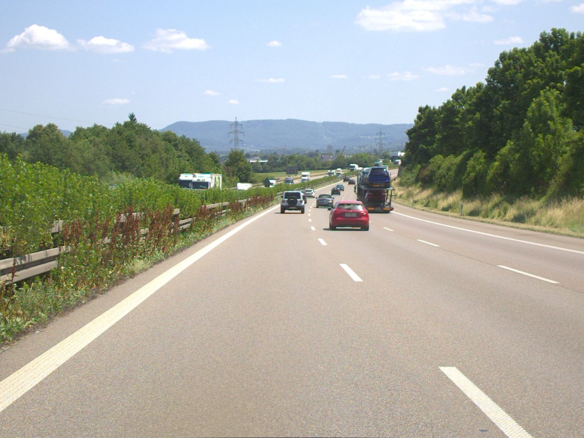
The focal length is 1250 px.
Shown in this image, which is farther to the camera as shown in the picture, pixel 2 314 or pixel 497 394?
pixel 2 314

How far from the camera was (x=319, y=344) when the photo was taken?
13062 millimetres

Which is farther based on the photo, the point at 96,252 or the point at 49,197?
the point at 96,252

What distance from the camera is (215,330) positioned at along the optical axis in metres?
14.3

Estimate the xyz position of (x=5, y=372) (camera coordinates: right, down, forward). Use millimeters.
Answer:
(-2465, 1311, 10742)

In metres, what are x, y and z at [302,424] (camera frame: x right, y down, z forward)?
(0.07, 1.38, 8.44)

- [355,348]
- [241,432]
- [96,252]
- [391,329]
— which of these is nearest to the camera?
[241,432]

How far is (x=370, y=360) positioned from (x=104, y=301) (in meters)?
6.87

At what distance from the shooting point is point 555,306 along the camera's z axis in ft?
59.5

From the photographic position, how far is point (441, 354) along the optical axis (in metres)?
12.5

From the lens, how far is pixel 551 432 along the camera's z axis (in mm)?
8282

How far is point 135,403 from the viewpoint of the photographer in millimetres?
9203

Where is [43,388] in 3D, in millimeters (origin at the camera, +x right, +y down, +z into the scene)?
(-1976, 1336, 9937)

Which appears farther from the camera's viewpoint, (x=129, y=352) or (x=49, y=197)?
(x=49, y=197)

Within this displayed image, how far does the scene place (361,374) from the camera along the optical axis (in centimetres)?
1106

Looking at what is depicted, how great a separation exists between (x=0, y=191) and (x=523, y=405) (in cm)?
845

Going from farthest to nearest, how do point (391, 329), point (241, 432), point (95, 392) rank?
1. point (391, 329)
2. point (95, 392)
3. point (241, 432)

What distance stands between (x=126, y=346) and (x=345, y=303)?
239 inches

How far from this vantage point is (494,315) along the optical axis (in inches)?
658

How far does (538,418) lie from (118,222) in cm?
1572

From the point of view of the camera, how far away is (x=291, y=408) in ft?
29.9

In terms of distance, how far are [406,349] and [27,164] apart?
259 inches

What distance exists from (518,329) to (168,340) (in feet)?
14.2
